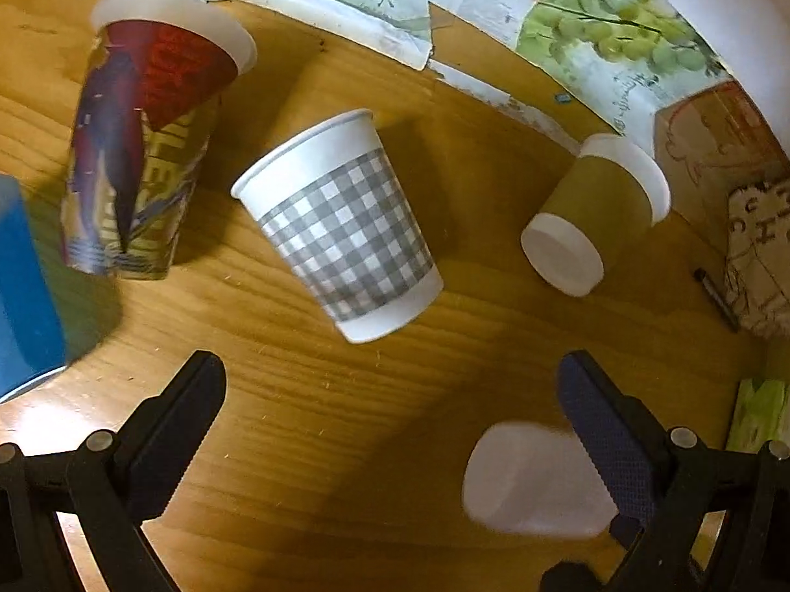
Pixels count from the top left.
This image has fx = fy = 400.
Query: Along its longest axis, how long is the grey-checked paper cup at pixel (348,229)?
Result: 3.3 inches.
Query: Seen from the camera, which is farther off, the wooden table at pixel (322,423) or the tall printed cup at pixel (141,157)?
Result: The wooden table.
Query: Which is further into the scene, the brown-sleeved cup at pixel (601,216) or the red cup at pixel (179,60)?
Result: The brown-sleeved cup.
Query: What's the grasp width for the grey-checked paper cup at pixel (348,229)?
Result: 2.2 inches.
